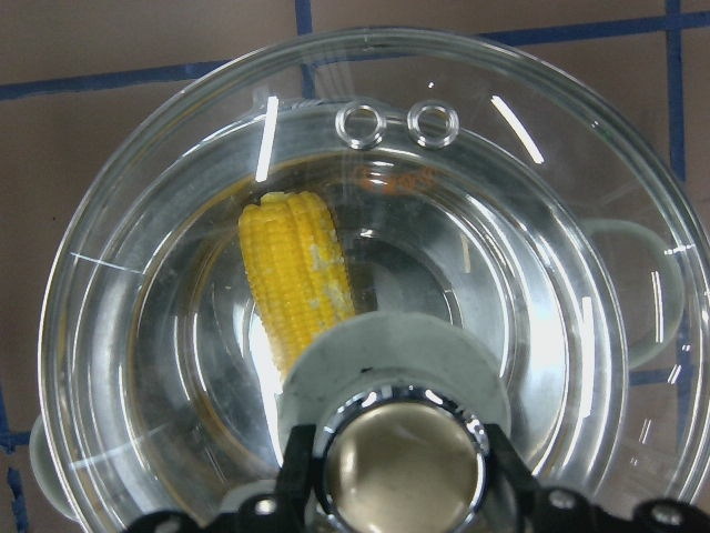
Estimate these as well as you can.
Q1. Of the two, point (198, 504) and point (154, 93), which one is farther back?
A1. point (154, 93)

Q2. Tell me the distance between the camera and point (78, 228).
A2. Roughly 0.199 m from the viewpoint.

Q3. Is point (513, 285) at a shallower depth than point (166, 244)? Yes or no?
A3. no

Q4. For this image, is the camera closer to point (328, 37) or not, when compared with point (287, 337)? Yes or no?
A4. yes

Q5. Distance, point (513, 285) to point (287, 337)?
A5. It's about 0.121 m.

Q6. Any idea how far point (154, 93) is from point (198, 504)?
A6. About 0.256 m apart.

